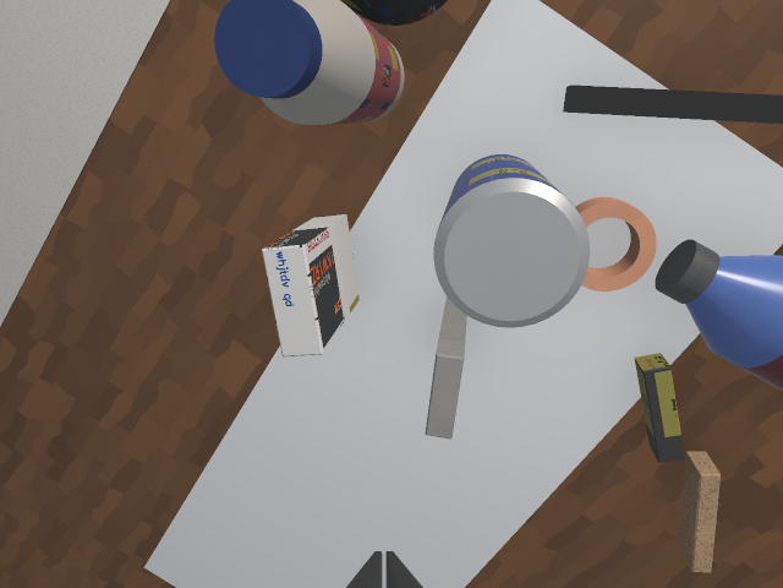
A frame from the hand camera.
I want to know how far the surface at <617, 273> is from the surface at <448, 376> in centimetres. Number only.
12.0
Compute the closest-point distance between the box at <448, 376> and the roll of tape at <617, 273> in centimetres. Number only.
5.5
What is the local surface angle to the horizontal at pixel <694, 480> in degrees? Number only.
89
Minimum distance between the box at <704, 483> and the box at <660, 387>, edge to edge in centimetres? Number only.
1.0
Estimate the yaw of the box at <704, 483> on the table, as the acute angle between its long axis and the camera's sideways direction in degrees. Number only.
85
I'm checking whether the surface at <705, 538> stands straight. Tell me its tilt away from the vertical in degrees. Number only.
90
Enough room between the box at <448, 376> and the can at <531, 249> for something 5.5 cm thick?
nope
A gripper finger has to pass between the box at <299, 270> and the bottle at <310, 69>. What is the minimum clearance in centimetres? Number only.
5.2
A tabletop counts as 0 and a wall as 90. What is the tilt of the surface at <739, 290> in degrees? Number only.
34
